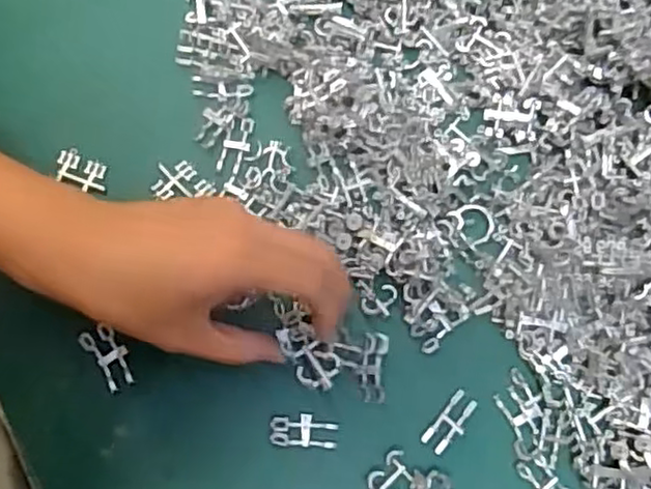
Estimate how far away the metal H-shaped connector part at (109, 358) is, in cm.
35.0
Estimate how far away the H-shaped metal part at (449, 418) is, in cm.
34.9
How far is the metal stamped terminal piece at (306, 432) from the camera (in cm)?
34.5
